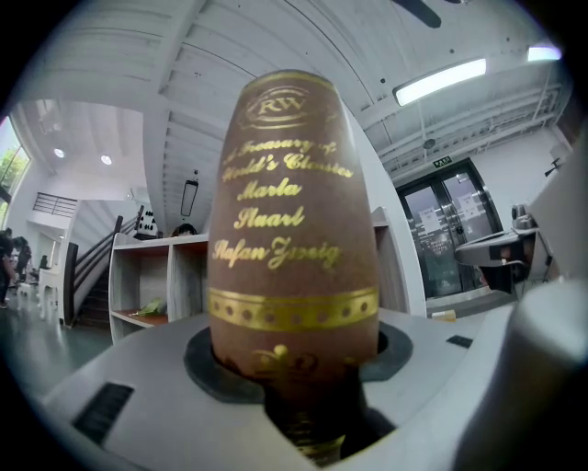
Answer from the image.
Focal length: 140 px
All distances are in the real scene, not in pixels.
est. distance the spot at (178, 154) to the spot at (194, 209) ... 5 feet
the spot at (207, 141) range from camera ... 5 feet
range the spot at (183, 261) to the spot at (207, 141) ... 6 feet
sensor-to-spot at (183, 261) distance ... 1 foot
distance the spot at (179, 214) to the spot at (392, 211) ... 14 feet
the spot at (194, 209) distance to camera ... 9 feet
